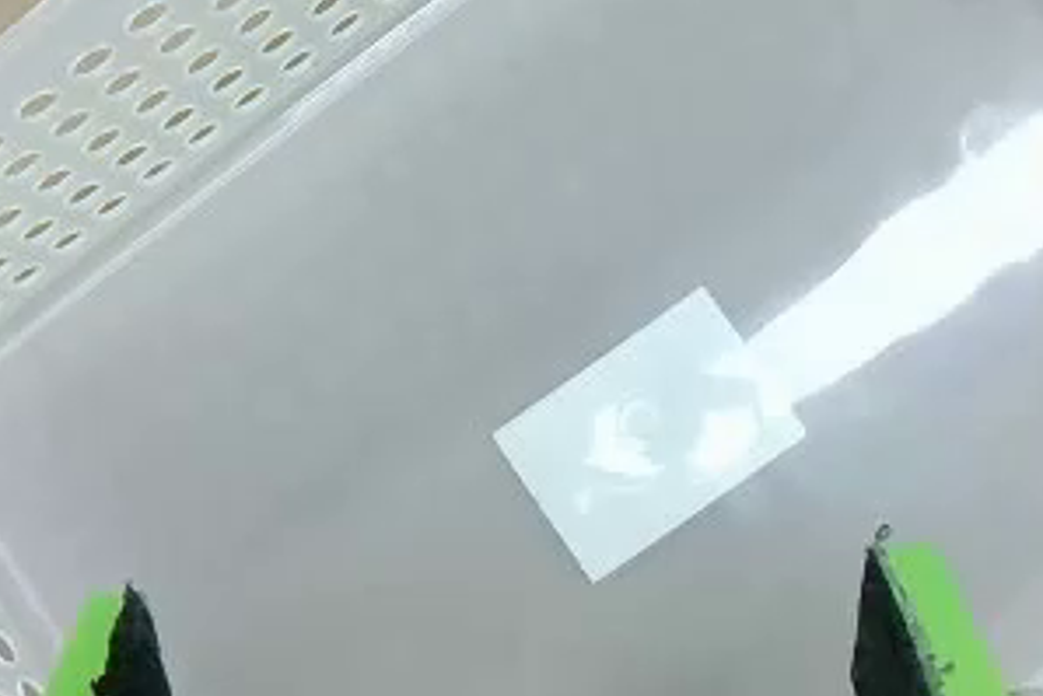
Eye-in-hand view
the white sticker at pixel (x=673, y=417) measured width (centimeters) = 3.4
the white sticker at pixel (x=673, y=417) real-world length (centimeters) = 4.9
